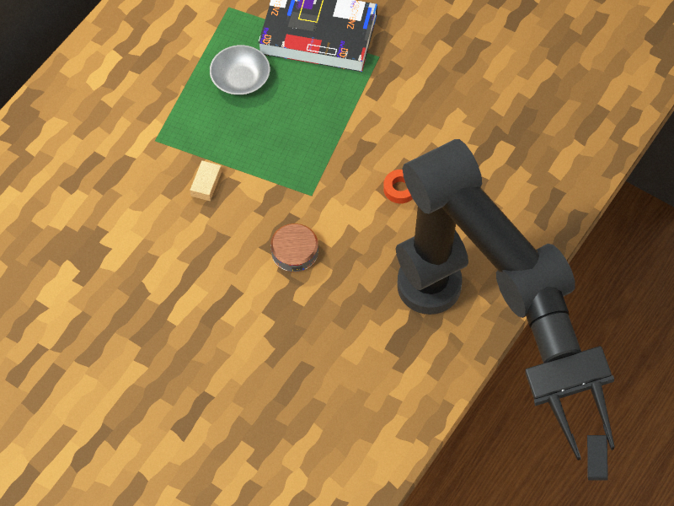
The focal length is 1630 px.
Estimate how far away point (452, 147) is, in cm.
254.4
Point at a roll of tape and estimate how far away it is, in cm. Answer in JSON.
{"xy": [392, 191], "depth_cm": 298.0}
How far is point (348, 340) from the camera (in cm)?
285.6
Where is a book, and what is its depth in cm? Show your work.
Pixel: (319, 31)
Edges: (266, 19), (370, 38)
Span in the image = sqrt((370 - 266)^2 + (38 - 19)^2) = 106 px
Actual span: about 20.7 cm
Distance = focal length * actual span / span in the image = 1630 * 20.7 / 106 = 318.3 cm
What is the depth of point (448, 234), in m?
2.681
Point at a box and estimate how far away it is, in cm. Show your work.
Pixel: (205, 180)
Edges: (199, 198), (212, 164)
Span in the image = sqrt((212 - 199)^2 + (198 - 164)^2) = 36 px
Actual span: about 7.0 cm
Distance = focal length * actual span / span in the image = 1630 * 7.0 / 36 = 316.9 cm
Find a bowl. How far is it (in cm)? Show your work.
Pixel: (239, 70)
Edges: (210, 69), (269, 69)
Span in the image = 269 - 210 = 59 px
Actual span: about 11.3 cm
Distance = focal length * actual span / span in the image = 1630 * 11.3 / 59 = 312.2 cm
